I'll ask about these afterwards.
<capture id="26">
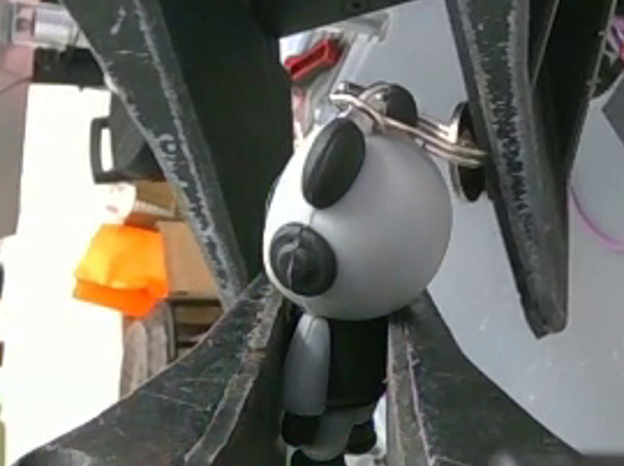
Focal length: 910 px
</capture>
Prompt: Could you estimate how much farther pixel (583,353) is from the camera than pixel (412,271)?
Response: The difference in camera distance, pixel (583,353) minus pixel (412,271), is 18.3 inches.

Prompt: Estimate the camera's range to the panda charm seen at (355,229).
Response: In this image, the depth of the panda charm seen at (355,229) is roughly 4.5 inches.

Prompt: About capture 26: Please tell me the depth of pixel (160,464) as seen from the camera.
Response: Looking through the camera, pixel (160,464) is about 2.9 inches away.

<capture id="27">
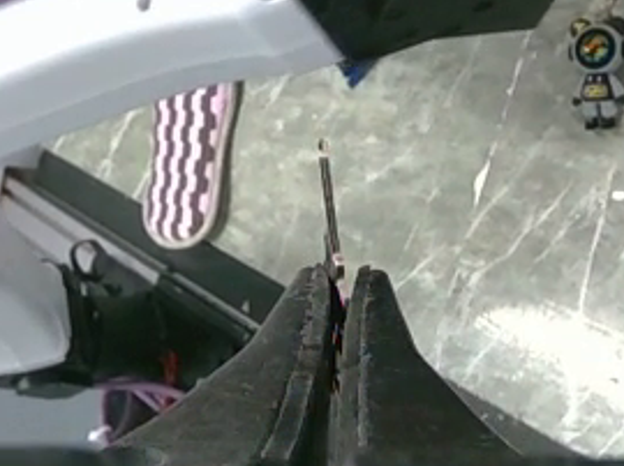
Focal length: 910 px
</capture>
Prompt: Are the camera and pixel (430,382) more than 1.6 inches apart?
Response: yes

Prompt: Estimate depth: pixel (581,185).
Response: Along the camera's viewing axis, pixel (581,185) is 18.8 inches out.

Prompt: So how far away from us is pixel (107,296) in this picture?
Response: The range from the camera to pixel (107,296) is 27.4 inches.

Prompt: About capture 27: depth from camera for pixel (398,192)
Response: The z-distance from the camera to pixel (398,192) is 22.3 inches.

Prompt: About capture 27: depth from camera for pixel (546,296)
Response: From the lens, pixel (546,296) is about 19.2 inches away.

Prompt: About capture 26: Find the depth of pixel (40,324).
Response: Pixel (40,324) sits 102.1 inches from the camera.

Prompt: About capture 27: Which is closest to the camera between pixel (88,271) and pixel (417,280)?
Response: When pixel (88,271) and pixel (417,280) are compared by distance to the camera, the closer is pixel (417,280).

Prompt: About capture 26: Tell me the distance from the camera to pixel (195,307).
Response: Pixel (195,307) lies at roughly 93.8 inches from the camera.

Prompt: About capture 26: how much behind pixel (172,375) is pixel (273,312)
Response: The offset in depth of pixel (273,312) relative to pixel (172,375) is 0.8 inches.

